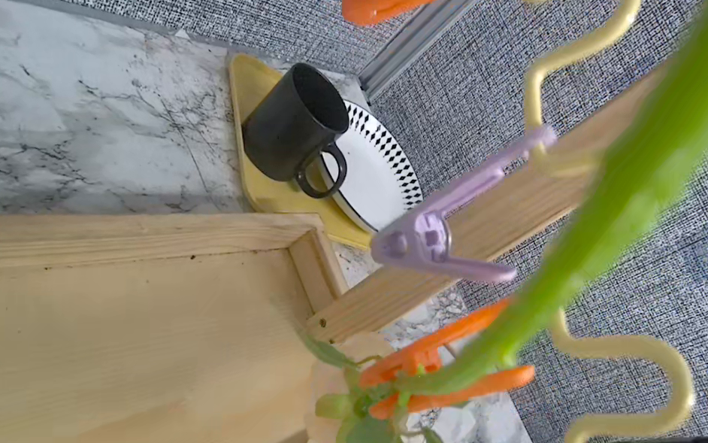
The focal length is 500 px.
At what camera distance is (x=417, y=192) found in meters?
0.75

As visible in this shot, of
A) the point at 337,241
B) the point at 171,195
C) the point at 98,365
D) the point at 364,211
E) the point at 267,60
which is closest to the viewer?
the point at 98,365

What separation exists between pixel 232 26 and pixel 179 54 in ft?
0.35

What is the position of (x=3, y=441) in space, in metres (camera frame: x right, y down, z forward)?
(-0.209, 0.125, 0.312)

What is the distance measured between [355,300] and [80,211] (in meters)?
0.24

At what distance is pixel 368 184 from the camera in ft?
2.33

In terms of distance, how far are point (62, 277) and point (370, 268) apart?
0.36 m

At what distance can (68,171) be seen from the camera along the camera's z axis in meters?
0.43

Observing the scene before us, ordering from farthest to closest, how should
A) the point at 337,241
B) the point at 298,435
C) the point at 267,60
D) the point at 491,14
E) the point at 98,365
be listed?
the point at 491,14
the point at 267,60
the point at 337,241
the point at 298,435
the point at 98,365

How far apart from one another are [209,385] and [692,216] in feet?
2.12

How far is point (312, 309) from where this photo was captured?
0.54 meters

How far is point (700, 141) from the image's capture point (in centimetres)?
6.0

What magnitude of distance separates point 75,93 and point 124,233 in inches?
6.15

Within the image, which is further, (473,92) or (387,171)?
(473,92)

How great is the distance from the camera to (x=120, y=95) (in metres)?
0.51

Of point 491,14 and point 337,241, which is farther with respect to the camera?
point 491,14

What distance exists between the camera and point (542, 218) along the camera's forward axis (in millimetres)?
371

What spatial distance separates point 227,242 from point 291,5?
0.35 metres

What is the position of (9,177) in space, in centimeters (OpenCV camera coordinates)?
(-24.6, -2.6, 40.0)

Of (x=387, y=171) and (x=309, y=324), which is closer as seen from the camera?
(x=309, y=324)

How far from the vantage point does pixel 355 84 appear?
0.83 meters

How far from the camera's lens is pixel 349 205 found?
61.3cm

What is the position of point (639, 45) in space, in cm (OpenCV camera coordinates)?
(39.4, -22.2, 68.8)
